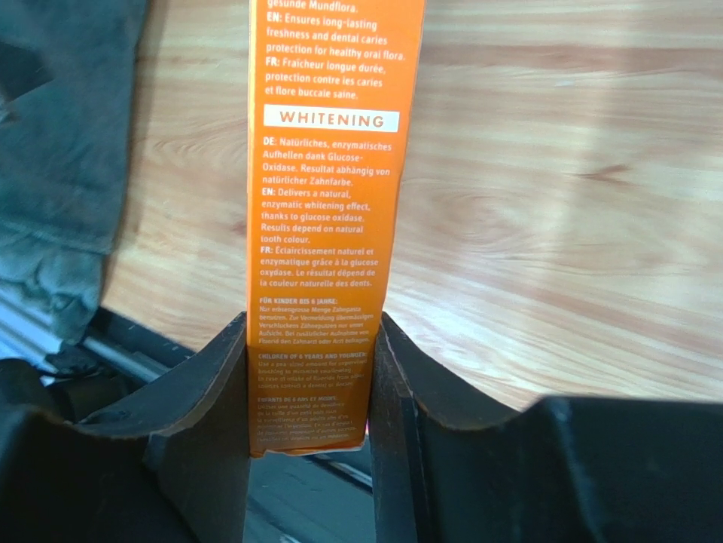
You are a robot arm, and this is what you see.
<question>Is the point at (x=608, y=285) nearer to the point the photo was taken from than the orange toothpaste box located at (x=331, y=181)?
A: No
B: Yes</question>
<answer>A</answer>
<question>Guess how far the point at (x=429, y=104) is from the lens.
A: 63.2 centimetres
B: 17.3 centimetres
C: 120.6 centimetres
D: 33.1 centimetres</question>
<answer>D</answer>
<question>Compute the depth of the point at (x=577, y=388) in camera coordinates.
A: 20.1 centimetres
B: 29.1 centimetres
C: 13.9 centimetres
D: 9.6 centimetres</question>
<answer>B</answer>
